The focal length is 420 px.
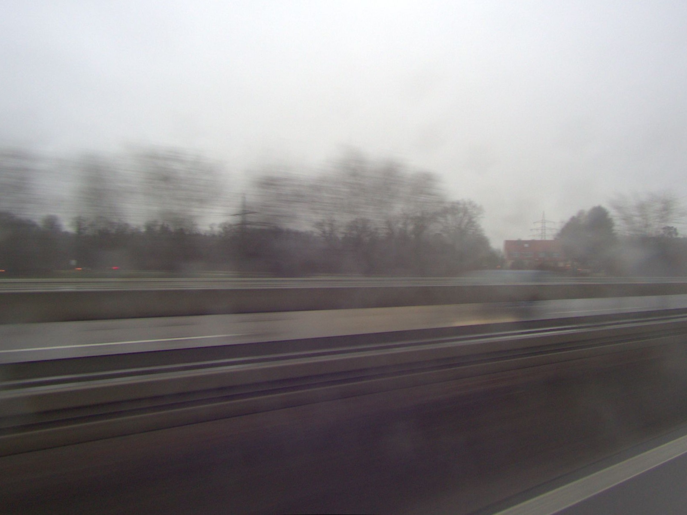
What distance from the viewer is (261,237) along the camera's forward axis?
2150 cm

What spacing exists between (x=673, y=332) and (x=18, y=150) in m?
21.0

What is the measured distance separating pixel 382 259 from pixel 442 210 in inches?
204

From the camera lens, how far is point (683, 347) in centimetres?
711

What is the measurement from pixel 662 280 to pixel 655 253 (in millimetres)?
43292

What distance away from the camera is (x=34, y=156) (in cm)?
1662

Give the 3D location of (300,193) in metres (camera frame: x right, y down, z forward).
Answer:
(-2.11, -3.02, 20.64)

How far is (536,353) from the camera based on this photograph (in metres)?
4.47

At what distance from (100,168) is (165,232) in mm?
3799

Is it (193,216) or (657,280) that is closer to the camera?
(657,280)

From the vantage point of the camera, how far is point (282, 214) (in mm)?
21818

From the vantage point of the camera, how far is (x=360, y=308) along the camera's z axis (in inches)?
143

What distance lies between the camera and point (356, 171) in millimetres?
24246

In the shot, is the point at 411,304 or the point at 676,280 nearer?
the point at 411,304

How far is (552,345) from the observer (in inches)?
183

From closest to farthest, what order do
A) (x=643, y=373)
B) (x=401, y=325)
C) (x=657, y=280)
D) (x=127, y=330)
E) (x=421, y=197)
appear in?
1. (x=127, y=330)
2. (x=401, y=325)
3. (x=643, y=373)
4. (x=657, y=280)
5. (x=421, y=197)

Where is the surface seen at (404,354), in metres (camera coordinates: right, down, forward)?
(0.49, 0.76, 3.46)

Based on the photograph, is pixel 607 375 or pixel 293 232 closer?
pixel 607 375

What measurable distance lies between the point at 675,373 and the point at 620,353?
1.03m

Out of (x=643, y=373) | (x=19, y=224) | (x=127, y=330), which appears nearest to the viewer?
(x=127, y=330)

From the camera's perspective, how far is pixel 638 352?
21.4 ft

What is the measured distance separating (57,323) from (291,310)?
149 cm

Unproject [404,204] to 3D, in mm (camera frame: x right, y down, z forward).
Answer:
(3804, -3172, 26419)
